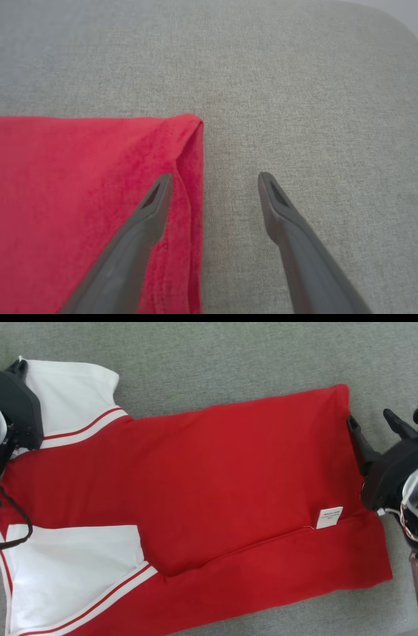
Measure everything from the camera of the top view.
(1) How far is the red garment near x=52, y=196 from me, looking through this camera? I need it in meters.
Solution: 0.116 m
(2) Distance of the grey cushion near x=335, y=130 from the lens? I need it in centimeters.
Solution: 15.2 cm
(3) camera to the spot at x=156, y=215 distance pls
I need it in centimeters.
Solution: 8.5 cm
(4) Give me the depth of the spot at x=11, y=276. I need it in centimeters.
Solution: 9.9 cm
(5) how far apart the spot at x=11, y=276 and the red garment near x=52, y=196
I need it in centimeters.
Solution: 4.1 cm
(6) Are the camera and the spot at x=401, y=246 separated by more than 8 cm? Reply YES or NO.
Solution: YES
